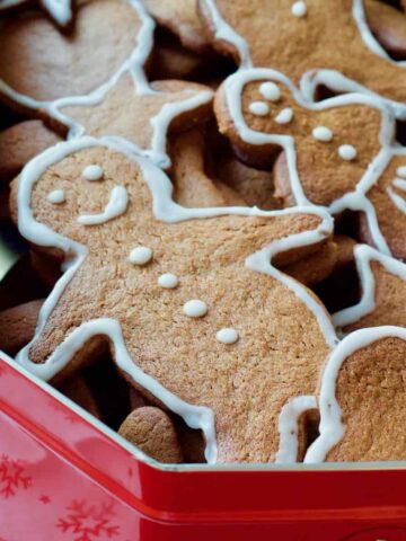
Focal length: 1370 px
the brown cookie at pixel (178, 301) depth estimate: 32 centimeters
